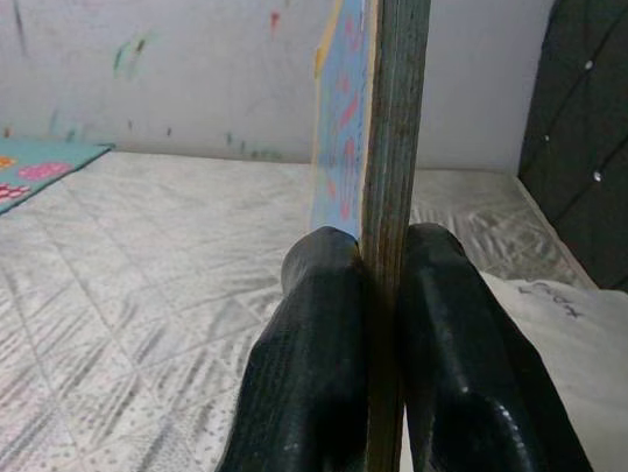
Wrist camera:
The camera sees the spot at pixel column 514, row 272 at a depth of 88.0 cm.
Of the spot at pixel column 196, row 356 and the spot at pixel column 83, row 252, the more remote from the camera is the spot at pixel column 83, row 252.
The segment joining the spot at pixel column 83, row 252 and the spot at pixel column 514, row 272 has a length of 82.4 cm.
